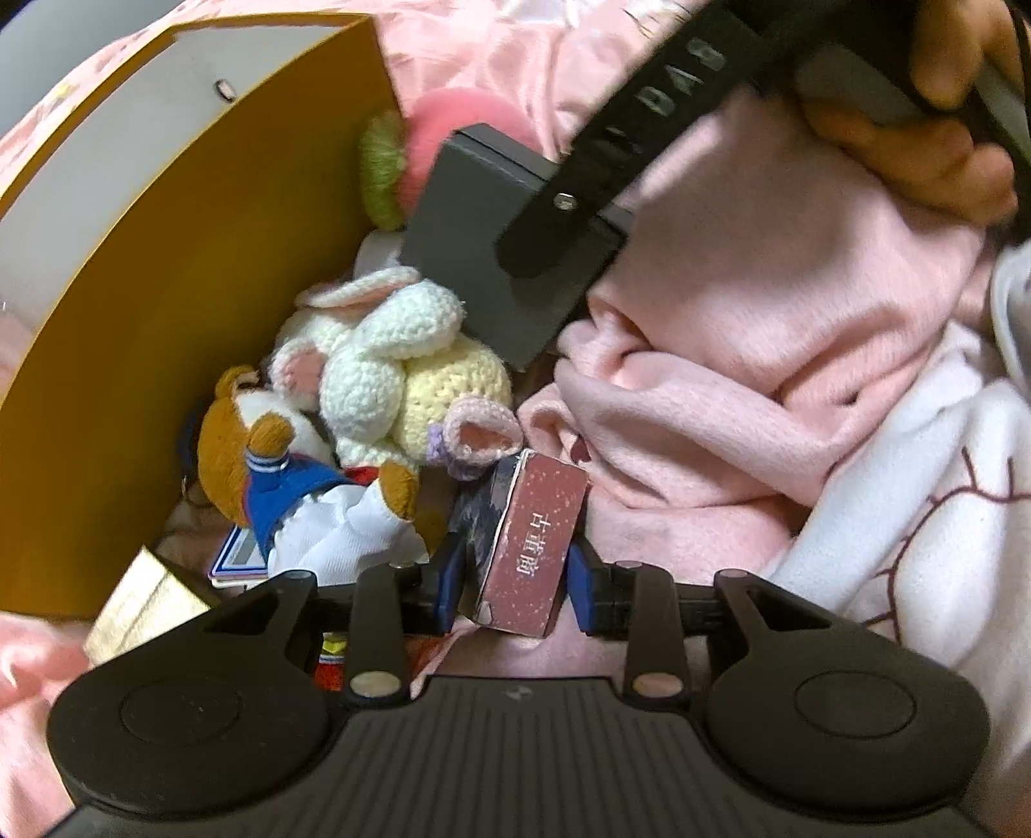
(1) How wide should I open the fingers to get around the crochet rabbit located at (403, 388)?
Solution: Something like 6.2 centimeters.
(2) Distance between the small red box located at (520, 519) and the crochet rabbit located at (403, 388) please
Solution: The distance is about 6.8 centimeters.
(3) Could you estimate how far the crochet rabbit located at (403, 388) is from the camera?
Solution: Roughly 17.1 centimeters.
